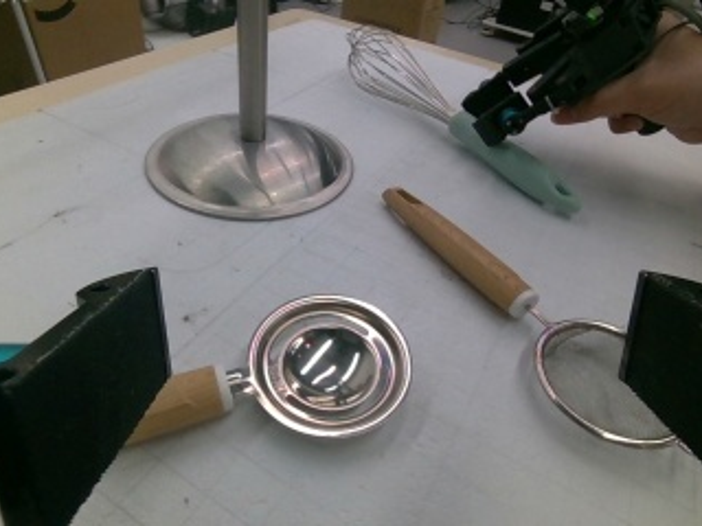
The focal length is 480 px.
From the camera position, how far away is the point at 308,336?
21.6 cm

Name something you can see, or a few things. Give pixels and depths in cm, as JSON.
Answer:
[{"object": "egg separator", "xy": [325, 364], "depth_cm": 20.4}, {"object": "strainer", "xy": [593, 384], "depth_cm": 23.3}]

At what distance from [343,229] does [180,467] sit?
171mm

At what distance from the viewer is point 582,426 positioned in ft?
0.659

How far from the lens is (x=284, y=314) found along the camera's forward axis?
223 millimetres

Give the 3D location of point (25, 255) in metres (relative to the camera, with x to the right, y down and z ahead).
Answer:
(-0.173, -0.004, 0.248)

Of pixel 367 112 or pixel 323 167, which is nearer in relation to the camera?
pixel 323 167

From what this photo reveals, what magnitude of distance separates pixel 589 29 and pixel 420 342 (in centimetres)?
25.6

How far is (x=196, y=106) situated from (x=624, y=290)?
1.169ft

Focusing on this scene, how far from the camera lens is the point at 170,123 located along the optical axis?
0.379m

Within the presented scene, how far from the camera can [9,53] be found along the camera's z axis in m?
1.441

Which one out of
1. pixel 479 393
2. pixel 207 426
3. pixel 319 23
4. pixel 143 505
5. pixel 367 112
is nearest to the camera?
pixel 143 505

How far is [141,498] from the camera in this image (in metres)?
0.166

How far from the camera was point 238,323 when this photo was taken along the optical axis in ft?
0.763

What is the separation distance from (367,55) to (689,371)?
0.541m

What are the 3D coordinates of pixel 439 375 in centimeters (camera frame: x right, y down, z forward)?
(4.2, 5.3, 22.5)

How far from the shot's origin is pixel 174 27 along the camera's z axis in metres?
2.216

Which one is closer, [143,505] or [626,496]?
[143,505]
